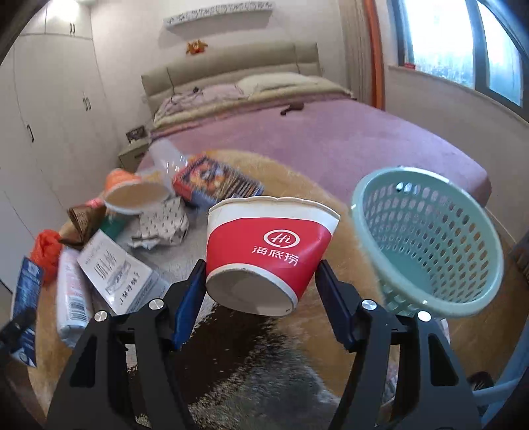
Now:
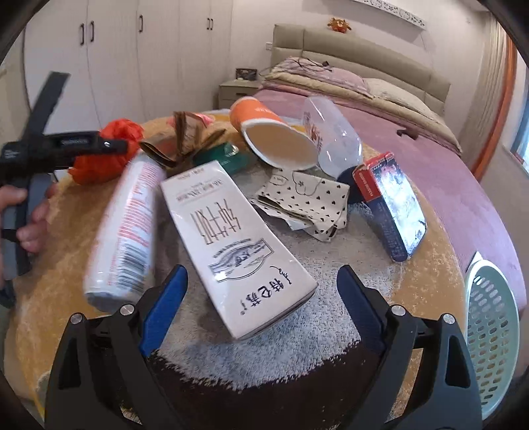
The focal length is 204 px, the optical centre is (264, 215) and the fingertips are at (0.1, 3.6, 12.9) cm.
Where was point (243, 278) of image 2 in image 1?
[120, 286]
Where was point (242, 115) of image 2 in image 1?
[105, 190]
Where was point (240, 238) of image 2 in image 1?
[116, 267]
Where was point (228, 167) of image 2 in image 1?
[112, 229]
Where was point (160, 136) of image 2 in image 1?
[68, 230]
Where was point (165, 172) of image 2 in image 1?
[79, 251]
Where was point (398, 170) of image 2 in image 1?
[212, 163]
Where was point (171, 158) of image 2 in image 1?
[79, 241]
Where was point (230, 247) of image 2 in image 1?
[113, 274]
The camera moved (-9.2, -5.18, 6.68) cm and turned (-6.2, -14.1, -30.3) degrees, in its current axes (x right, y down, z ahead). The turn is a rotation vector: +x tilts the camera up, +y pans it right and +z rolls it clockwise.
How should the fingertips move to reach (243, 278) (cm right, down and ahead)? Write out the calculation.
Same point in image 1: (120, 286)
Lens distortion: noticeable, but triangulation still works here
Without the rotation = (120, 286) rotated by (6.2, 14.1, 30.3) degrees = (177, 197)
Disparity in y = 197 - 278 = -81 px
Pixels from centre = 197 - 215 = -18 px
Depth = (focal length × move down - pixels from centre × move ahead) / disparity = (204 × (-5.18) - (-18) × 6.68) / (-81) = (-1056.72 - (-120.24)) / (-81) = -936.48 / (-81) = 11.6 cm
Right of the camera = (x - centre x) × depth / focal length = (243 - 264) × 11.6 / 204 = -1.2 cm
Down from the camera = (y - centre y) × depth / focal length = (278 - 215) × 11.6 / 204 = 3.6 cm
Offset = (right, down, depth) - fingertips = (-1.2, 3.6, 11.6) - (0.1, 3.6, 12.9) = (-1.3, 0.0, -1.3) cm
Would the fingertips close on that exact spot? yes
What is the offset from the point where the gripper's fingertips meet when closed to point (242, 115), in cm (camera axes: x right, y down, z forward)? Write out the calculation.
Same point in image 1: (105, 190)
Lens distortion: too large to triangulate
Depth ≈ 20.0 cm
Right of the camera ≈ -2.3 cm
Down from the camera ≈ -10.7 cm
Offset = (right, down, depth) - fingertips = (-2.3, -10.7, 20.0) - (0.1, 3.6, 12.9) = (-2.4, -14.3, 7.1) cm
Would the fingertips close on that exact spot? no
